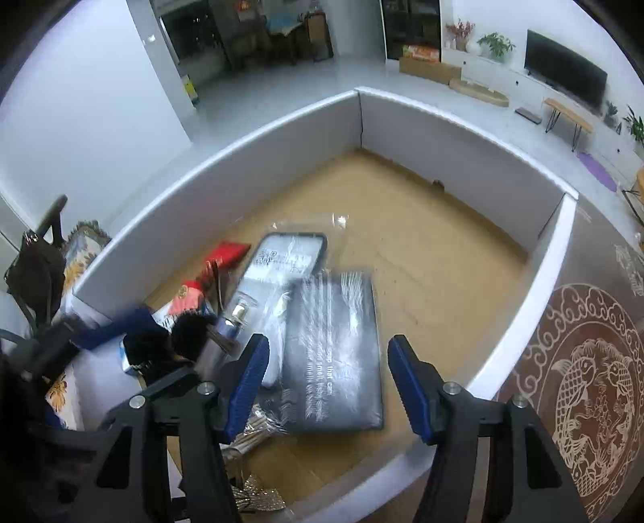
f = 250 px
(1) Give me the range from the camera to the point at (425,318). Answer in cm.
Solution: 19.6 cm from the camera.
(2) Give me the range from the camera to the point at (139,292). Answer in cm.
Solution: 21.9 cm from the camera.
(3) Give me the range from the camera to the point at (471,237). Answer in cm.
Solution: 22.7 cm from the camera.
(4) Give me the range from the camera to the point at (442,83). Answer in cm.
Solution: 181.6 cm from the camera.
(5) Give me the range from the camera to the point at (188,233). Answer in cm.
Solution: 22.9 cm from the camera.
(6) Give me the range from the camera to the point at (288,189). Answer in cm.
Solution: 28.7 cm from the camera.
